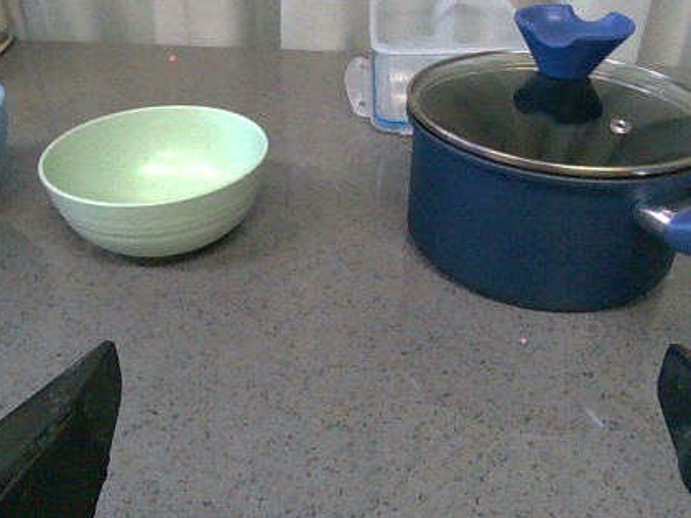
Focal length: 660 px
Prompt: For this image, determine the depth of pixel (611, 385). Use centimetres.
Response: The depth of pixel (611, 385) is 31.1 centimetres.

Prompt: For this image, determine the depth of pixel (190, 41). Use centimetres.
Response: The depth of pixel (190, 41) is 73.5 centimetres.

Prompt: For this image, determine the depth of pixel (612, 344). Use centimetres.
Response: The depth of pixel (612, 344) is 33.4 centimetres.

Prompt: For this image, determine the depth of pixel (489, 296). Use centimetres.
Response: The depth of pixel (489, 296) is 36.0 centimetres.

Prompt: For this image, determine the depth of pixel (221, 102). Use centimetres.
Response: The depth of pixel (221, 102) is 59.5 centimetres.

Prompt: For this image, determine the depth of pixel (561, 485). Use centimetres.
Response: The depth of pixel (561, 485) is 26.6 centimetres.

